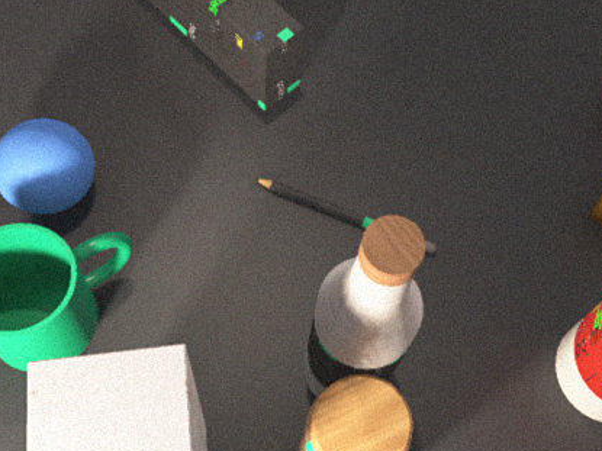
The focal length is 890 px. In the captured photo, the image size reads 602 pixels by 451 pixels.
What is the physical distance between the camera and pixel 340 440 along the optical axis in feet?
1.62

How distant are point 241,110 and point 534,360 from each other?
0.29 m

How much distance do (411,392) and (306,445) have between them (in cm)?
13.2

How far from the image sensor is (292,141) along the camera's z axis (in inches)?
27.32

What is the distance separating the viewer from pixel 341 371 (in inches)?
20.75

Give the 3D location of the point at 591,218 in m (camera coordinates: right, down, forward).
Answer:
(0.227, -0.005, 0.678)

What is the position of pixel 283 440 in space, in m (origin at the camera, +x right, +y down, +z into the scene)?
(-0.011, 0.143, 0.606)

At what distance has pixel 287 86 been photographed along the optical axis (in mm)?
700

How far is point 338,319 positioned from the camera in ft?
1.57

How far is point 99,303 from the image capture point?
63.7 cm

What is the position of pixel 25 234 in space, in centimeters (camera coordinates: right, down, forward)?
(-17.1, 0.5, 57.5)

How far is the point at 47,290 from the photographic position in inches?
24.99

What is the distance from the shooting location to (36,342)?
0.56 m

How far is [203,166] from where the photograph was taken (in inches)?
26.85
